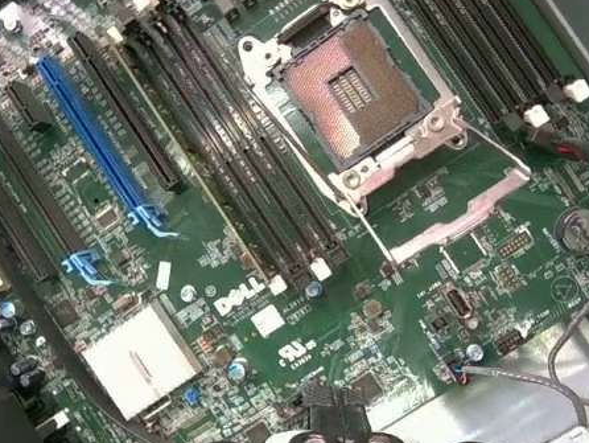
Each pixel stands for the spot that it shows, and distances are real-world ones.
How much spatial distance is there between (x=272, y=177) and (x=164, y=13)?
95 millimetres

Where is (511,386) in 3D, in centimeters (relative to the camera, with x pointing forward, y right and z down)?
(25.1, 10.8, 8.2)

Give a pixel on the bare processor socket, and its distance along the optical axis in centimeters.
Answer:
(346, 93), 25.0 centimeters

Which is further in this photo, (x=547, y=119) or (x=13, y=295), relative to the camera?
(x=13, y=295)

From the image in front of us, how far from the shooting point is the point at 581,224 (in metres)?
0.23

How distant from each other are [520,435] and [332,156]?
0.17 meters

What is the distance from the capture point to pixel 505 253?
0.24 m

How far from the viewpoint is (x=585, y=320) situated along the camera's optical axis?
254 mm

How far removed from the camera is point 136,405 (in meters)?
0.25

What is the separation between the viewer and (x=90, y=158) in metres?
0.27

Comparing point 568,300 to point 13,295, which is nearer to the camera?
point 568,300

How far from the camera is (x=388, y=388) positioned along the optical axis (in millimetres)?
248

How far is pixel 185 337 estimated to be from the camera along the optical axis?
0.26 meters

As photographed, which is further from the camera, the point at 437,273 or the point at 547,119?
the point at 437,273

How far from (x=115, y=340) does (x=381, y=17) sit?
0.663 ft

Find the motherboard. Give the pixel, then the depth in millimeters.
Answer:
[441,277], 245 millimeters

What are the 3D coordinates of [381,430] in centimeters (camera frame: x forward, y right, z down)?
(24.7, 4.2, 10.2)

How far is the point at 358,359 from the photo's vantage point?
250mm

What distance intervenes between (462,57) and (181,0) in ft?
0.46
